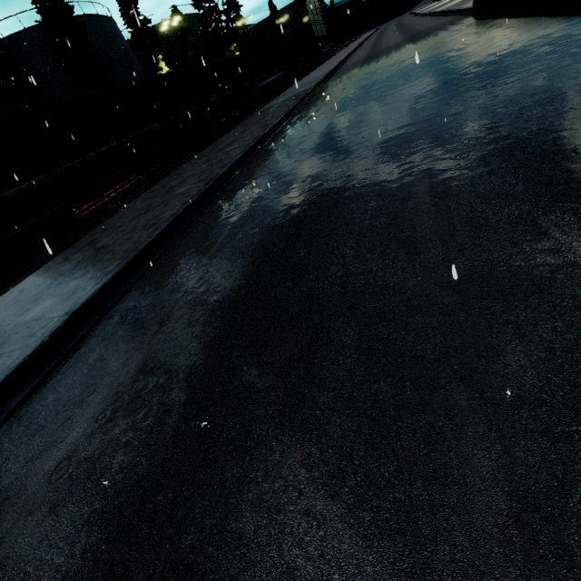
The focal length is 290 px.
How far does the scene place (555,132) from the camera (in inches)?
161

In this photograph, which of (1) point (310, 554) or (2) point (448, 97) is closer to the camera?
(1) point (310, 554)

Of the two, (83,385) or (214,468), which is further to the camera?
(83,385)

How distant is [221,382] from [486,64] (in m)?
11.2

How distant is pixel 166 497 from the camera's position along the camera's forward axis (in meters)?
2.20

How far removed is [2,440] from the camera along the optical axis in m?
3.53

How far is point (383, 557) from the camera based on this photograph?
1510 mm

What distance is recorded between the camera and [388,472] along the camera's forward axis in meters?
1.78

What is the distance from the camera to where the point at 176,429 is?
265cm

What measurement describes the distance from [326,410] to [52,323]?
5.34 m

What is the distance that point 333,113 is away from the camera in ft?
39.0

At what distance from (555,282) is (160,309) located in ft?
15.6

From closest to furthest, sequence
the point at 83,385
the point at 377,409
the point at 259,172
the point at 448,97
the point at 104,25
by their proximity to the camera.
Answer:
the point at 377,409 → the point at 83,385 → the point at 448,97 → the point at 259,172 → the point at 104,25

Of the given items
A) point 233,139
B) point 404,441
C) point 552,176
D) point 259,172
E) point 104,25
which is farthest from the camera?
point 104,25

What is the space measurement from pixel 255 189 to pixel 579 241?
6.60 m

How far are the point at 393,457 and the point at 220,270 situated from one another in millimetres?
3734

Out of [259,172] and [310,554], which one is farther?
[259,172]

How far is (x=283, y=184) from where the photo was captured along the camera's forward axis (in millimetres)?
7059

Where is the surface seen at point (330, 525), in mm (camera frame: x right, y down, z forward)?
(236, 1369, 1695)

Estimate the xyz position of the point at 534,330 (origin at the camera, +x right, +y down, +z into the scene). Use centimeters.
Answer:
(176, 29, 210)

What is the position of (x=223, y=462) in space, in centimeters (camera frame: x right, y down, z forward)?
(-51, 133, 224)

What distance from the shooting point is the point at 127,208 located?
1170 cm

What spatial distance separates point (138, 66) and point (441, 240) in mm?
47926
